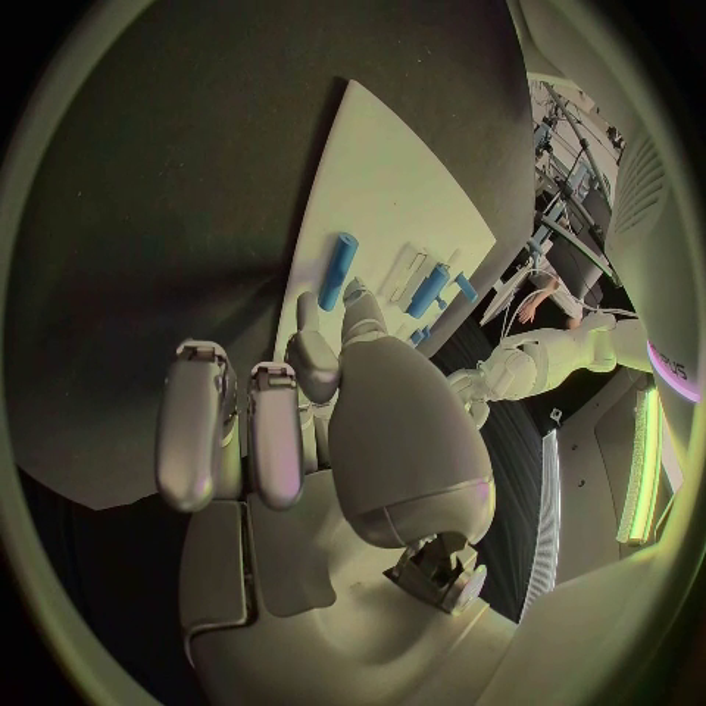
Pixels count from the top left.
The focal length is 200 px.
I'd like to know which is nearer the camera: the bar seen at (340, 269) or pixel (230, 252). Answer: Pixel (230, 252), by the look of it.
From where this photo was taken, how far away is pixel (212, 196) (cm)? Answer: Looks like 7.0 cm.
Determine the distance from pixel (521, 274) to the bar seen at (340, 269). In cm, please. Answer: The distance is about 175.7 cm.
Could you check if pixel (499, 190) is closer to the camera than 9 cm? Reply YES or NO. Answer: NO.
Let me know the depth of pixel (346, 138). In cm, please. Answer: The camera is 8.1 cm from pixel (346, 138).
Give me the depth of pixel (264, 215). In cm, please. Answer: Close to 9.3 cm.
